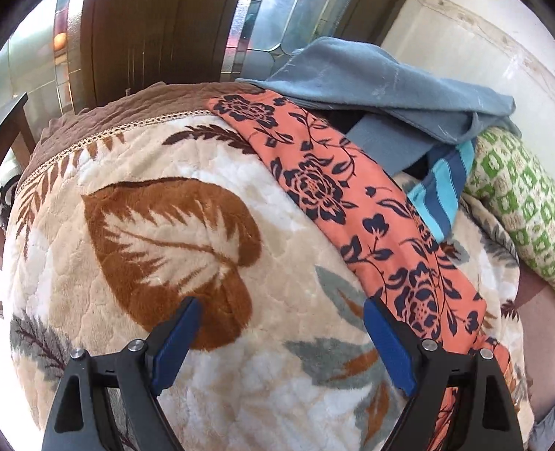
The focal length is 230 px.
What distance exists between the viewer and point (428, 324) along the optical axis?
13.4cm

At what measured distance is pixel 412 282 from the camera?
160 millimetres

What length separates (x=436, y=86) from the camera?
0.710ft

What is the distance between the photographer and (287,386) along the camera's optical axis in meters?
0.111

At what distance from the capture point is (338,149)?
255 millimetres

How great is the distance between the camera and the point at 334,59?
26.5cm

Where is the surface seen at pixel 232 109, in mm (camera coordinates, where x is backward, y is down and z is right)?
(-232, -134, -52)

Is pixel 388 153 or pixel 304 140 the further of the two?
pixel 388 153

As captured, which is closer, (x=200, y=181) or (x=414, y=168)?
(x=200, y=181)

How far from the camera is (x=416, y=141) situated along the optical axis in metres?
0.275

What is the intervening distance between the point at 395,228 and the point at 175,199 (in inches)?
7.47

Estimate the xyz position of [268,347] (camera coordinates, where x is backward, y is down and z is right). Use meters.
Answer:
(-0.124, 0.074, -0.006)

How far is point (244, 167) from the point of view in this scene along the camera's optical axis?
0.199 m

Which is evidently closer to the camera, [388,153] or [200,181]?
[200,181]

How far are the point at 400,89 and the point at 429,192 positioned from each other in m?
0.151

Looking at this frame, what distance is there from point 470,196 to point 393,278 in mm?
303

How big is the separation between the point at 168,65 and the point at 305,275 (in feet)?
2.148

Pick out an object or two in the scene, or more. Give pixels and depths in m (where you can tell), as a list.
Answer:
- grey garment (355, 83): 0.260 m
- dress (318, 183): 0.208 m
- striped cloth (444, 183): 0.267 m
- green pillow (521, 205)
- blanket (164, 242): 0.138 m
